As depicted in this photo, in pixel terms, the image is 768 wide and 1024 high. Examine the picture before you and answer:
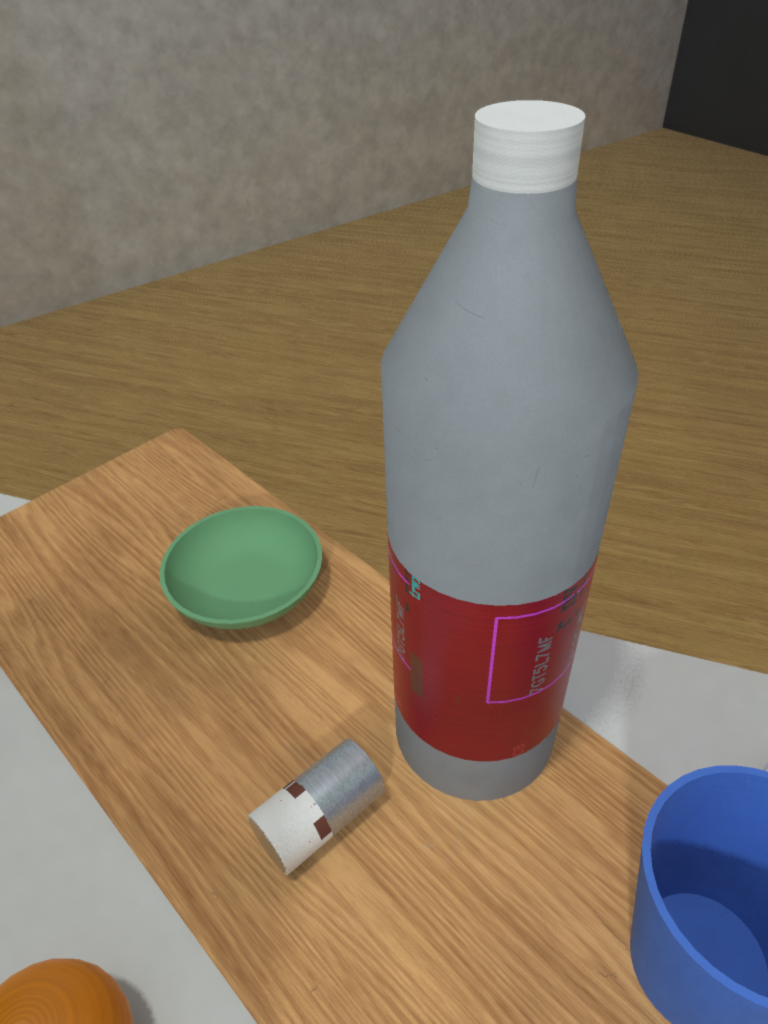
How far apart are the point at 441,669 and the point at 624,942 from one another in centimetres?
15.2

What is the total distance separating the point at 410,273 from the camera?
8.290 feet

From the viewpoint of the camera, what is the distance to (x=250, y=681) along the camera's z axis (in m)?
0.441

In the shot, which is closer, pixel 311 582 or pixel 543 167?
pixel 543 167

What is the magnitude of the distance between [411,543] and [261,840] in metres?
0.181

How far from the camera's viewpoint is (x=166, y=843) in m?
0.372

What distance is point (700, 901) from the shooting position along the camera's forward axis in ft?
1.115

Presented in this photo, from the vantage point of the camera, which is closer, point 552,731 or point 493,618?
point 493,618

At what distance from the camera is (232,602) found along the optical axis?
1.581 feet

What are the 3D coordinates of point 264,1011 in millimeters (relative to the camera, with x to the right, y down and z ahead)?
(-51, 214, 317)

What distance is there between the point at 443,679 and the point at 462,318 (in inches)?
6.40

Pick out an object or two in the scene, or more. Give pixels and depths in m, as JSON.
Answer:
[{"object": "battery", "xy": [316, 805], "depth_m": 0.351}]

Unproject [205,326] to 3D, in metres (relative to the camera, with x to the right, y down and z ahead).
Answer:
(-0.554, -0.576, 2.300)

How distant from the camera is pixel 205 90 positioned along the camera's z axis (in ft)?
7.589

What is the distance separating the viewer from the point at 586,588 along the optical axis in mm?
299

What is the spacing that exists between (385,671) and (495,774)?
0.101 meters

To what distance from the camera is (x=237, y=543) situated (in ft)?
1.696

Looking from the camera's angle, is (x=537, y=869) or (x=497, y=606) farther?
(x=537, y=869)
